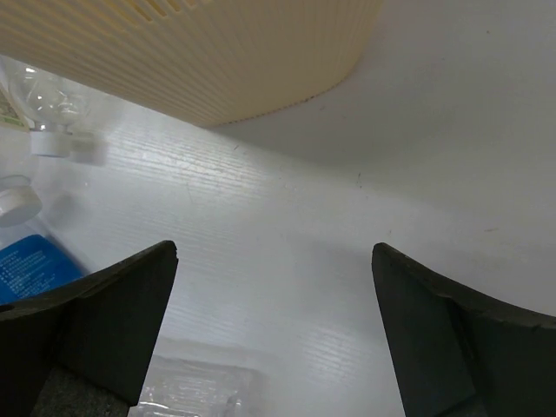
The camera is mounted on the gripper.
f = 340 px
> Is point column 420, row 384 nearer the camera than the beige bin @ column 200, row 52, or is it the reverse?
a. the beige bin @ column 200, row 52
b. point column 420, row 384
b. point column 420, row 384
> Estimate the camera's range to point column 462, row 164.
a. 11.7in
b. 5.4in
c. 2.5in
a. 11.7in
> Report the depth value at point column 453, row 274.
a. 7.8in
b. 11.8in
b. 11.8in
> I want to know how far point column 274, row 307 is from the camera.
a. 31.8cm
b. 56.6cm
a. 31.8cm
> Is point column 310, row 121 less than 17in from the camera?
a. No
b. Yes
b. Yes
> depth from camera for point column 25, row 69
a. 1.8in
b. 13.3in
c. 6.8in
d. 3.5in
b. 13.3in
